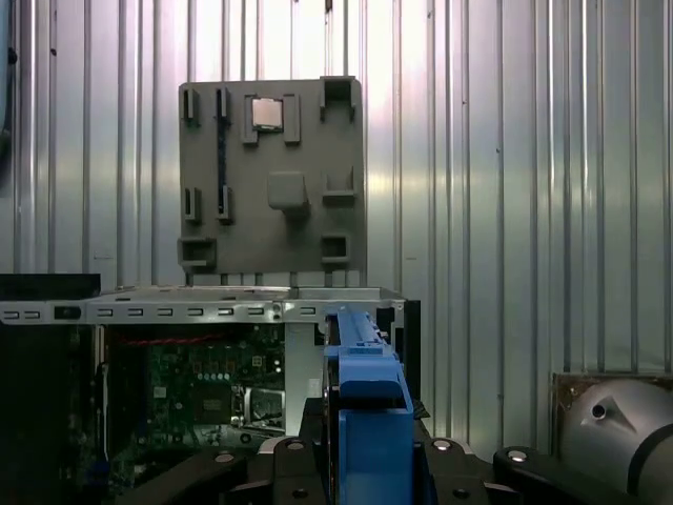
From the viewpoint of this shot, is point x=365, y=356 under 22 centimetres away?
yes
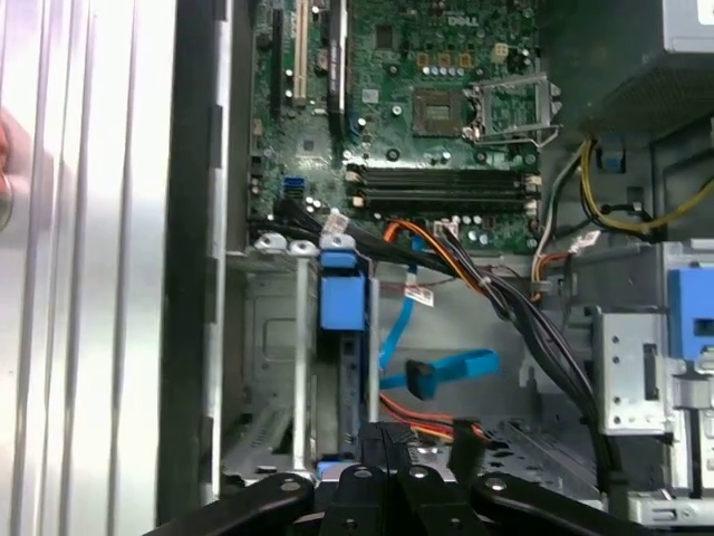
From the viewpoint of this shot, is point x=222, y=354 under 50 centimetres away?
yes
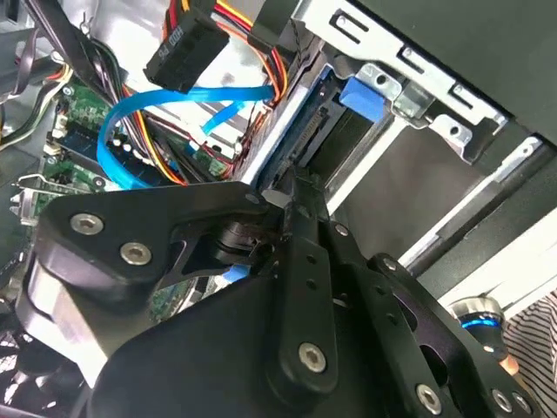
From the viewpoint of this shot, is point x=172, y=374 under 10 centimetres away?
yes
